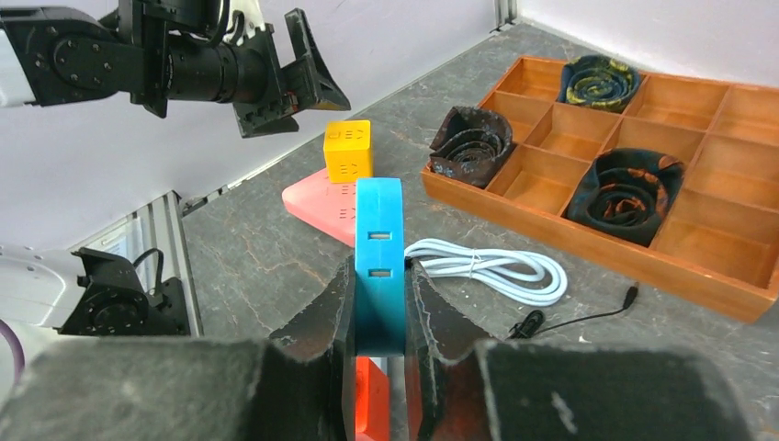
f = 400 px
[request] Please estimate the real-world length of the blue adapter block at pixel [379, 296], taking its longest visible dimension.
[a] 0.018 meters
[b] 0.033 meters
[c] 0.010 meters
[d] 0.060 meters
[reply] d
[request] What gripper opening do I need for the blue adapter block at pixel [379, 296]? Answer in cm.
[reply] 1.5 centimeters
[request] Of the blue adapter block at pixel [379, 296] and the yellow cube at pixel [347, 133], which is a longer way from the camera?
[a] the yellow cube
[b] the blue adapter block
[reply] a
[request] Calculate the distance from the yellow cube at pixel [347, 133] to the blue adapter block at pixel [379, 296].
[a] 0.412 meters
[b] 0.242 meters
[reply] a
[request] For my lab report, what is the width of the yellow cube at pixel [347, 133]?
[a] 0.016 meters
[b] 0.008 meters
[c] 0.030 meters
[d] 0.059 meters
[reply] d
